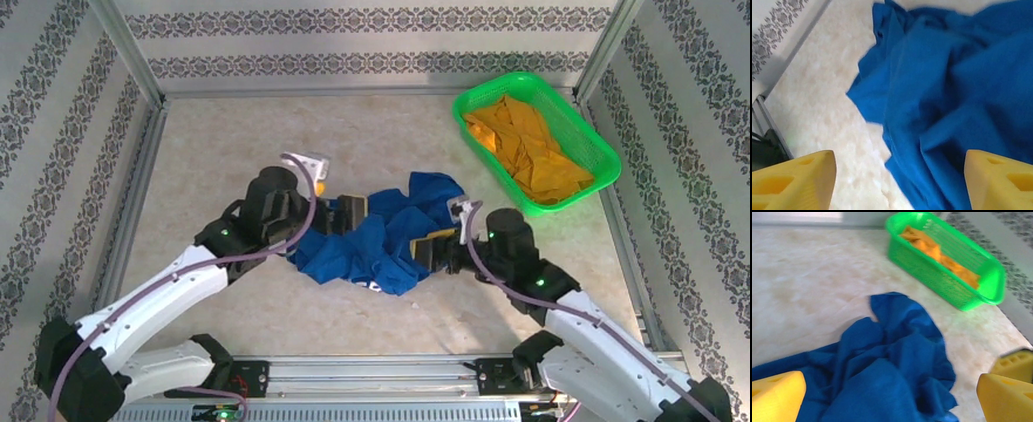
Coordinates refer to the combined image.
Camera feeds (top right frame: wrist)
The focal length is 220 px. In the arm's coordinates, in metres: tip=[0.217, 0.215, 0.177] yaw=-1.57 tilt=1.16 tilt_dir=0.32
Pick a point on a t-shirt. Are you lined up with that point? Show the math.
T-shirt: at (989, 93)
Spot straight below the gripper: (1004, 196)
Error right in the image ≈ 0.025 m, after correcting for the viewing angle (in raw pixels, the point is left of the landing spot)
Error up in the image ≈ 0.069 m
Image right, in the arm's axes = (cos(yaw), sin(yaw)) = (cos(-1.57), sin(-1.57)) = (0.001, -1.000)
Image up, in the arm's axes = (-sin(yaw), cos(yaw)) = (1.000, 0.001)
Move = error right · image right + error up · image up = 0.025 · (0.001, -1.000) + 0.069 · (1.000, 0.001) = (0.069, -0.025) m
New position = tip + move = (0.217, 0.215) + (0.069, -0.025) = (0.286, 0.190) m
Length of the move = √(0.069² + (-0.025)²) = 0.073 m
Lined up (within 0.02 m)? 0.073 ≥ 0.02, so no
